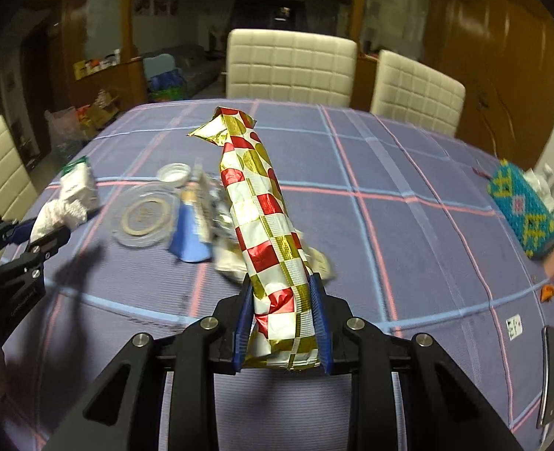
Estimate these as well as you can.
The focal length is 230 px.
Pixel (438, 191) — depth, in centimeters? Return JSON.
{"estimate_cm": 30.0}
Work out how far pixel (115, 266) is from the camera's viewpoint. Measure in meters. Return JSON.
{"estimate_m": 0.174}
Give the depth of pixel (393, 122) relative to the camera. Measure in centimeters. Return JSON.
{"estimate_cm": 50.3}
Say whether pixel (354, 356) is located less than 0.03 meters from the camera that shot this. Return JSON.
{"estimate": false}
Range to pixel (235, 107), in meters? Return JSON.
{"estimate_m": 0.461}
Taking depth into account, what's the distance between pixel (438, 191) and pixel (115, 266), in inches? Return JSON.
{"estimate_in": 17.5}
